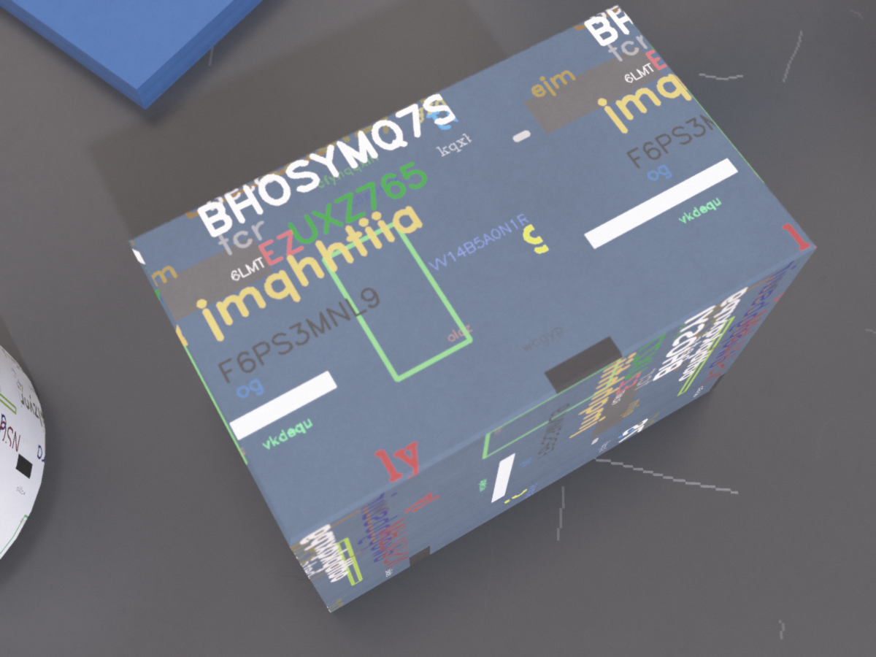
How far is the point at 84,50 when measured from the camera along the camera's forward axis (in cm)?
29.8

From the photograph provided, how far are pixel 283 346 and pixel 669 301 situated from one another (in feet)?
0.233

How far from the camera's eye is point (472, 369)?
186 mm

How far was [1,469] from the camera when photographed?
230 millimetres

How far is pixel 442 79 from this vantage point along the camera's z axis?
307mm

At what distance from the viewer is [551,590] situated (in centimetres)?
24.8

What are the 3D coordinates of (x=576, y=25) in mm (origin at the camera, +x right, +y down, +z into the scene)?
(29, -63, 217)

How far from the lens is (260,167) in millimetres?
294

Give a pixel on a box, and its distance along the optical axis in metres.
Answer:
(472,296), 0.192 metres

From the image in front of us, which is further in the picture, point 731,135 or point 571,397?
point 731,135

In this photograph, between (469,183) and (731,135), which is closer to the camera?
(469,183)

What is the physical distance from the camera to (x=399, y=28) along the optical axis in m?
0.314

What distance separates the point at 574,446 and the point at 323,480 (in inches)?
2.96

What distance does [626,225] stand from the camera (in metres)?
0.198

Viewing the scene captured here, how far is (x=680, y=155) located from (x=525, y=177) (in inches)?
1.22

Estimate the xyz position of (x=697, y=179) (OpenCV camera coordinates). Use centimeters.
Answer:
(5.0, -2.9, 20.2)

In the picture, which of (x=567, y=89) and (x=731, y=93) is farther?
(x=731, y=93)

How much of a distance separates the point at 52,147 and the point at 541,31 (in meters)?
0.147
